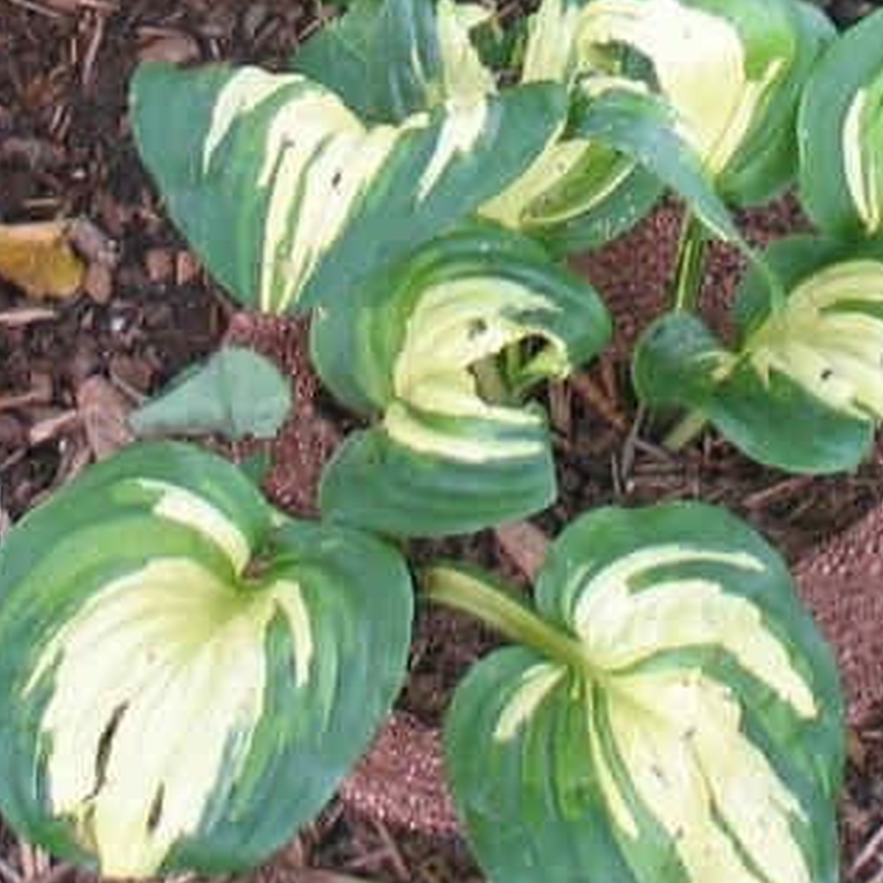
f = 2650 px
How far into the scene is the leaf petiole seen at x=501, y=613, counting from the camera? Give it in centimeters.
69.4 cm.
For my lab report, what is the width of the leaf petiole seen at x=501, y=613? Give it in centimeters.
1.0 cm.
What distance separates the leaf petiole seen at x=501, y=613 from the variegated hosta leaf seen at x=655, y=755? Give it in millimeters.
74 mm.
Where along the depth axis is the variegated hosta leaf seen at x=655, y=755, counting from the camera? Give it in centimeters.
64.0 cm.
